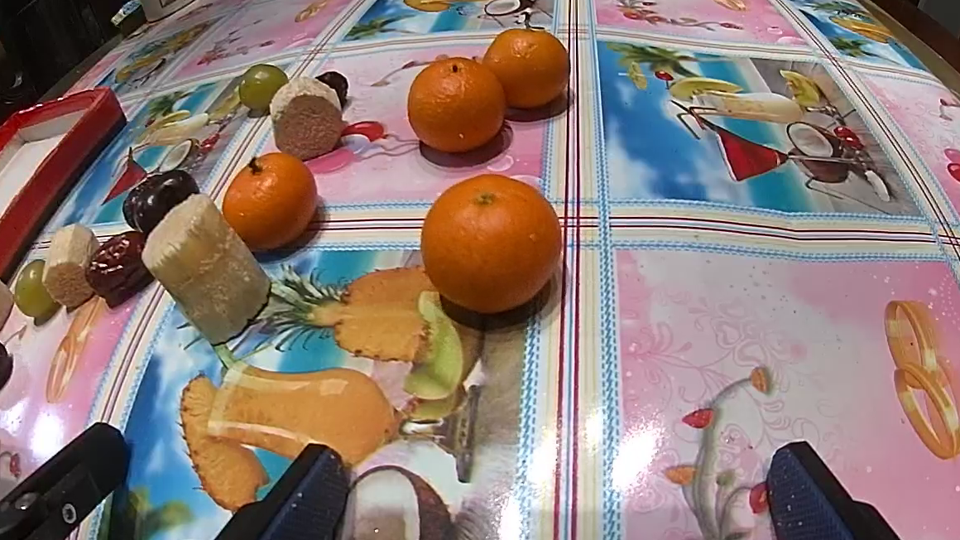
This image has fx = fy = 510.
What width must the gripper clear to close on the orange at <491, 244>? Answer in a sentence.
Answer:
Edge to edge, the orange at <491, 244> spans 36 mm.
